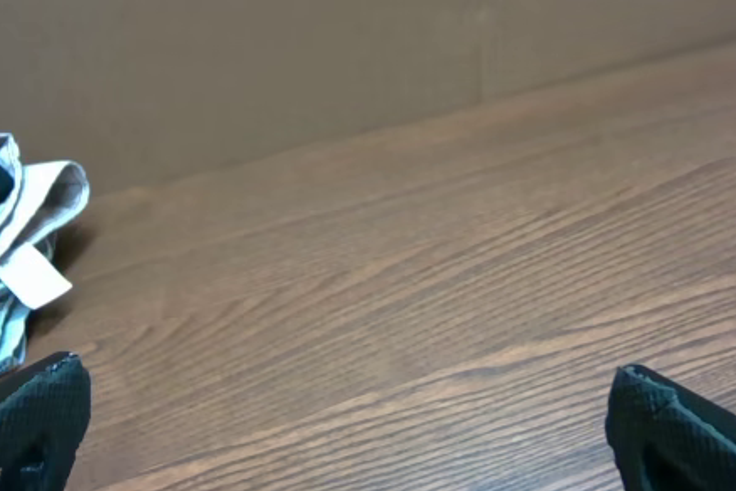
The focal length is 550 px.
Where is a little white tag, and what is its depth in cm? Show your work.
Position in the image: (24, 271)
Edge pixels: (10, 254), (53, 300)
Size in the image = sqrt((53 - 10)**2 + (300 - 254)**2) = 63 px
Real size ~ 4.5 cm
Distance from the camera = focal length * real size / size in the image = 550 * 4.5 / 63 = 39.3 cm
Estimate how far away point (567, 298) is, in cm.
35.7
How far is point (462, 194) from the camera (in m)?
0.490
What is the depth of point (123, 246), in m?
0.493
